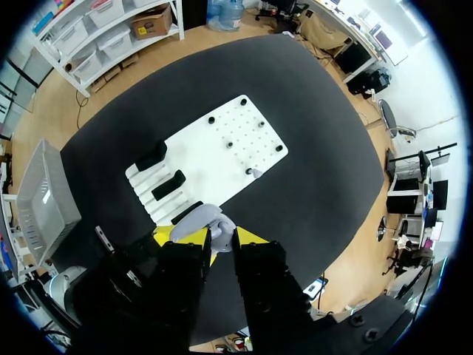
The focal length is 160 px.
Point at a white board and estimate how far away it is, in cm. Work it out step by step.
Location: (214, 166)
Edges: (182, 129), (229, 198)
Size in the image = √((229 - 182)² + (198 - 129)²) = 83 px
Actual size ≈ 15.8 cm
Depth = focal length · actual size / size in the image = 160 · 15.8 / 83 = 30.5 cm
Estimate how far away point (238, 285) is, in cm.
26.9
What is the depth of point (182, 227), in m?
0.11
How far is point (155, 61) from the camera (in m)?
1.09
